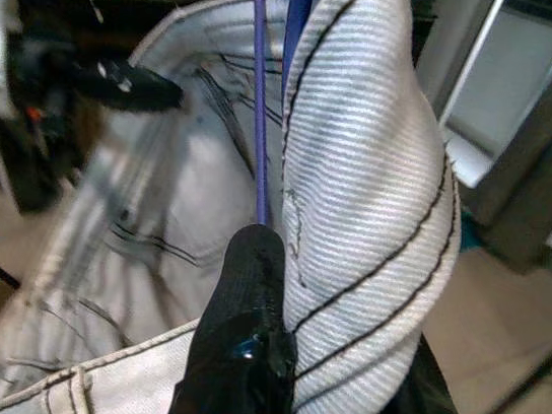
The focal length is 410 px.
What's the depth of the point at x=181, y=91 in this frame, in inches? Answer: Looks like 9.8 in.
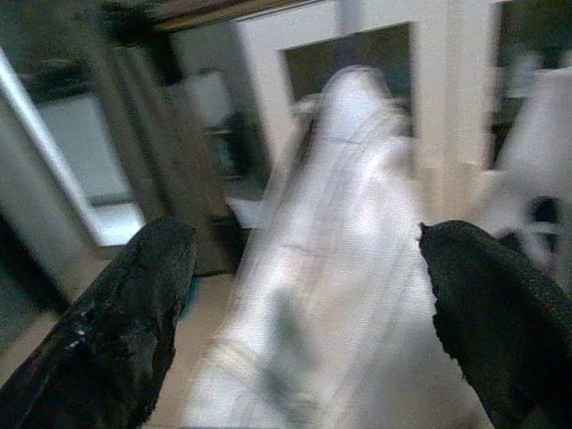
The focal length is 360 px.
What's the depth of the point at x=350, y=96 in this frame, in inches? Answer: Looks like 6.8 in.
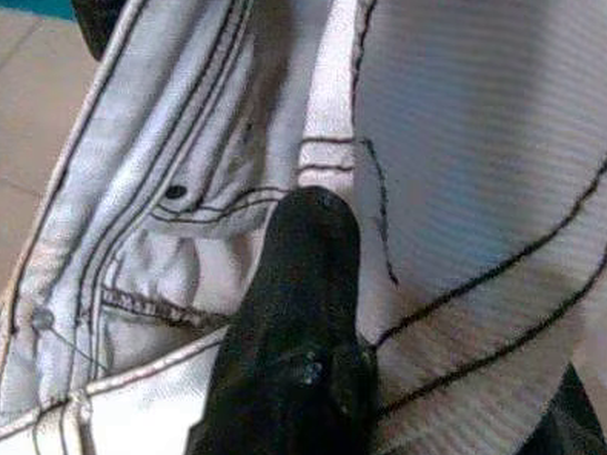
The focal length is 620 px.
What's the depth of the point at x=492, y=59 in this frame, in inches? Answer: Looks like 2.7 in.
